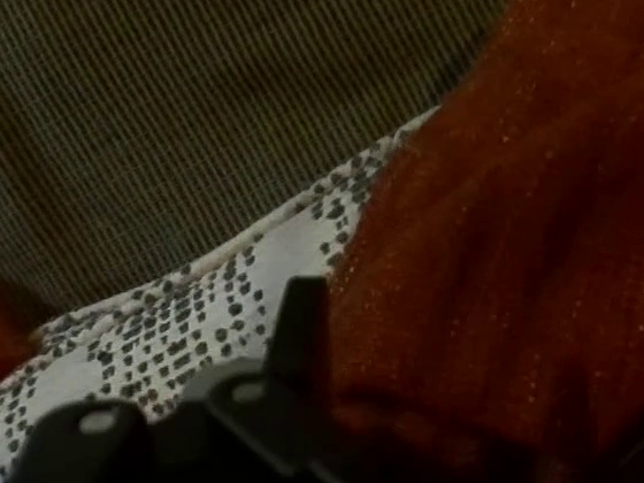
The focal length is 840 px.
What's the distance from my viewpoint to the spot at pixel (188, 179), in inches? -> 19.4
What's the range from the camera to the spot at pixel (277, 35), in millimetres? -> 466
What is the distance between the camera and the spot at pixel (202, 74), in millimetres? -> 478
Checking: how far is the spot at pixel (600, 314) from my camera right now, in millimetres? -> 251
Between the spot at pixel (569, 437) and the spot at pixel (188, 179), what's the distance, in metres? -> 0.303
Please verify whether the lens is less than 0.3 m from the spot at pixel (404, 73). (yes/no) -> no
